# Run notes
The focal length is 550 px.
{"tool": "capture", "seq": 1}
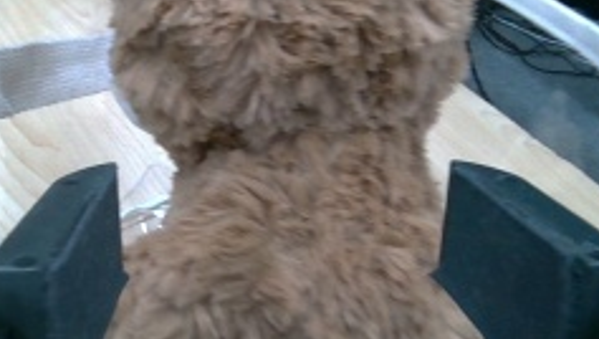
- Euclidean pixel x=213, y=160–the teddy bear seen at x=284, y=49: 0.039 metres.
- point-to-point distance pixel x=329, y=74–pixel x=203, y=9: 0.038 metres.
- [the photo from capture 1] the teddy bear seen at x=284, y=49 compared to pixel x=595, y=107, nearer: The teddy bear seen at x=284, y=49.
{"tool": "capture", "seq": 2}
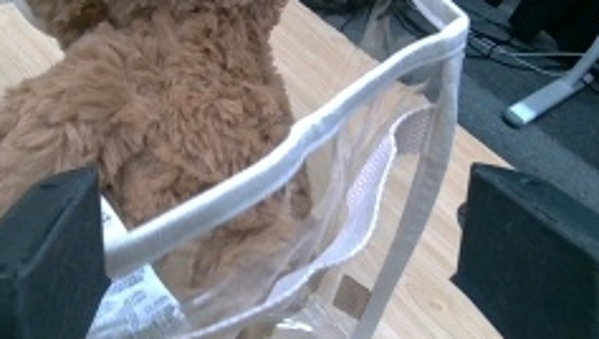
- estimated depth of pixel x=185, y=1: 0.202 metres.
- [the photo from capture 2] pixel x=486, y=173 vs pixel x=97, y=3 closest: Pixel x=486, y=173.
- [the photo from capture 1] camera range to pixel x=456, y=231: 0.099 metres.
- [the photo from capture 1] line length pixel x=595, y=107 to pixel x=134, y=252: 1.871 metres.
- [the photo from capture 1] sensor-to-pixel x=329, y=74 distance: 0.150 metres.
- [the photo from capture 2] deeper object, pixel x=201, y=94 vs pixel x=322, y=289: Pixel x=322, y=289.
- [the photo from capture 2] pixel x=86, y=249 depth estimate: 0.082 metres.
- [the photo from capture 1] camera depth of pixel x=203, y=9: 0.138 metres.
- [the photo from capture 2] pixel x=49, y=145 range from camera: 0.166 metres.
